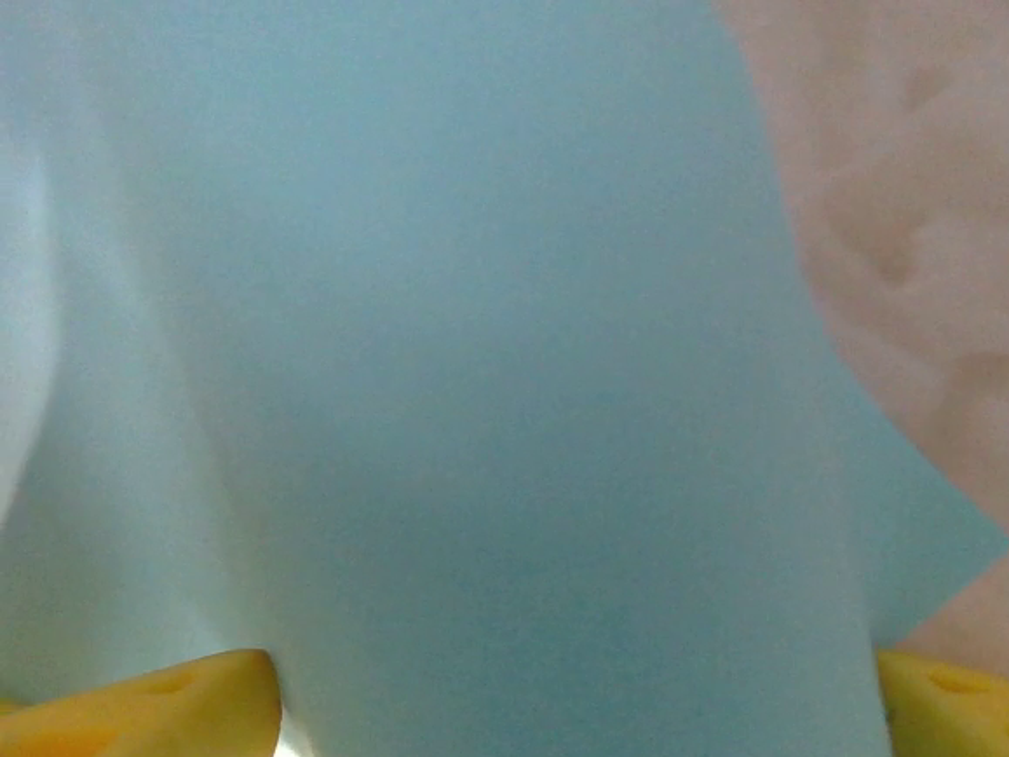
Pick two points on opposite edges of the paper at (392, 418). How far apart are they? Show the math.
True size ≈ 12.5 cm
Opposite edges: (47, 418), (880, 418)
Size in the image = 880 - 47 = 833 px
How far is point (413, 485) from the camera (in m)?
0.09
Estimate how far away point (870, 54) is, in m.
0.08
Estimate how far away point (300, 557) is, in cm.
10.0
